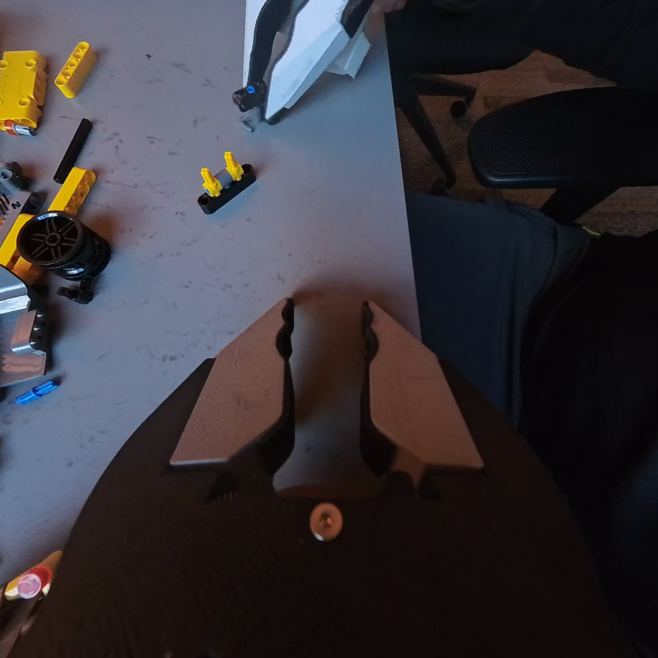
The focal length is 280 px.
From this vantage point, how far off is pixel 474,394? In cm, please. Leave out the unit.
8.2

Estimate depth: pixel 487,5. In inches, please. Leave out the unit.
7.9

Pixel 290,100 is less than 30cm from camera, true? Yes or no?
Yes

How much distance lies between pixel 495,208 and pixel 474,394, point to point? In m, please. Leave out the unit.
0.280

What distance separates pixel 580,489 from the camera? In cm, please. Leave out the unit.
18.0

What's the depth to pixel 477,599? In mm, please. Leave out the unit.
41

